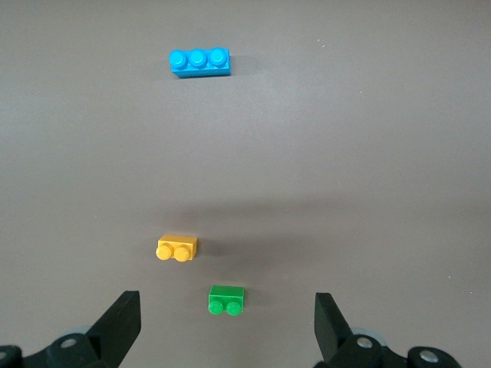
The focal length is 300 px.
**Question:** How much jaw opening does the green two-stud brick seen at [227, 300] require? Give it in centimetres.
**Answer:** around 6 centimetres

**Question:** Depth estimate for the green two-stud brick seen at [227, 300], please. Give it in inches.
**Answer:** around 21 inches

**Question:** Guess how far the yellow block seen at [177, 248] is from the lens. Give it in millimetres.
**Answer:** around 510 millimetres

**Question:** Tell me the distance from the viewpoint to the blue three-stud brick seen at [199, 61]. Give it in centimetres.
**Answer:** around 46 centimetres

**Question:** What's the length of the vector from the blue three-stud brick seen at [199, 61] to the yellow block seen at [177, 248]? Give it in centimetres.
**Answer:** around 31 centimetres

